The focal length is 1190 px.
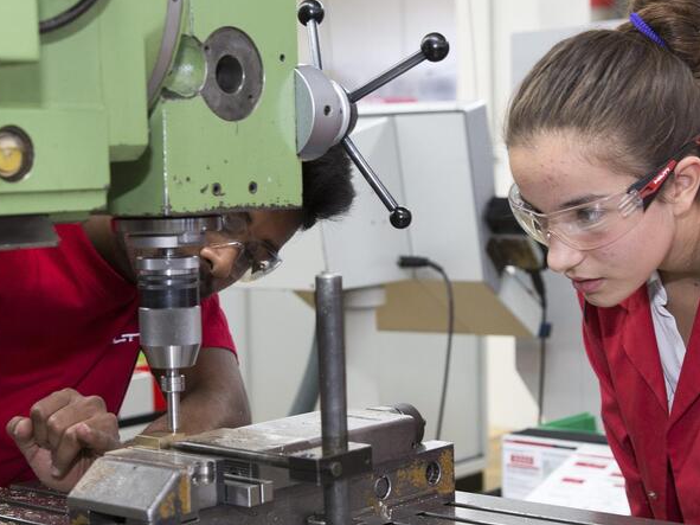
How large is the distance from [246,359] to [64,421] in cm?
308

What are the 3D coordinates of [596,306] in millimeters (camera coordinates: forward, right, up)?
(1481, 307, -55)

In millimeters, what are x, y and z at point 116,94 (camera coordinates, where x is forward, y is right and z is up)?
(906, -176, 127)

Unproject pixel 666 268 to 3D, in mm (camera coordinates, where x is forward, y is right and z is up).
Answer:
(1434, 382, -7)

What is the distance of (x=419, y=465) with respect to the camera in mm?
1192

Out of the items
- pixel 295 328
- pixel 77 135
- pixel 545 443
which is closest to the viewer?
pixel 77 135

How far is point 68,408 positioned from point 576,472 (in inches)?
41.4

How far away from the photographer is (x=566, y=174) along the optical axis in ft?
4.34

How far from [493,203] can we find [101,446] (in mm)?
1402

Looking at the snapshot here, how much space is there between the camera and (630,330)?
4.78ft

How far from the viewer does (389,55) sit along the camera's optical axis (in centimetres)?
453

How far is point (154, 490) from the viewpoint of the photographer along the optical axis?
3.23 ft

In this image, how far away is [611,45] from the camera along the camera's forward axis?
137cm

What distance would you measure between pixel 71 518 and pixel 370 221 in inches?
62.3

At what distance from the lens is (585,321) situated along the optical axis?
1.55m

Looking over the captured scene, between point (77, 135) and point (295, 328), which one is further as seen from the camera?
point (295, 328)

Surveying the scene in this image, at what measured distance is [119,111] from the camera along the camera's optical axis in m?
0.90

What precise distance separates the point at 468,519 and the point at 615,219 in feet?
1.26

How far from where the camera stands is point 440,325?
110 inches

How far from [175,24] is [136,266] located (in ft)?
0.68

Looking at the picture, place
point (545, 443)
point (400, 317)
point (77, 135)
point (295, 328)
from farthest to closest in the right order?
point (295, 328) → point (400, 317) → point (545, 443) → point (77, 135)

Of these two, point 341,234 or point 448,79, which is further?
point 448,79

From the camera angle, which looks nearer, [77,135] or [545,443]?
[77,135]
